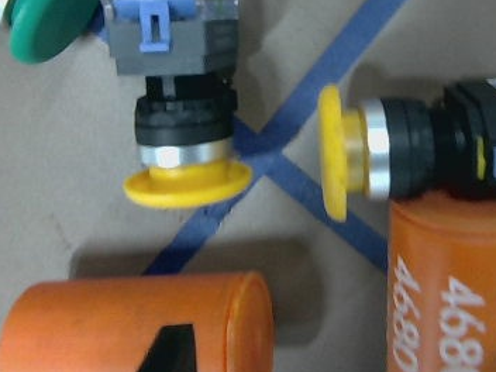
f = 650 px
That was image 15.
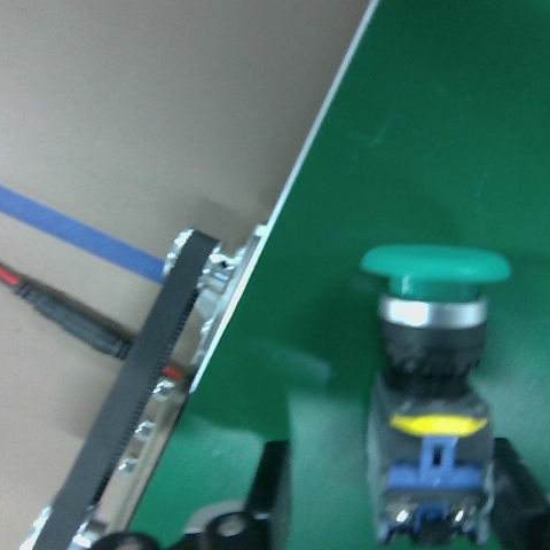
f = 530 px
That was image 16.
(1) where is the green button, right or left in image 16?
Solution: Right.
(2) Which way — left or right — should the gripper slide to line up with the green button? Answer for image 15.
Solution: Left.
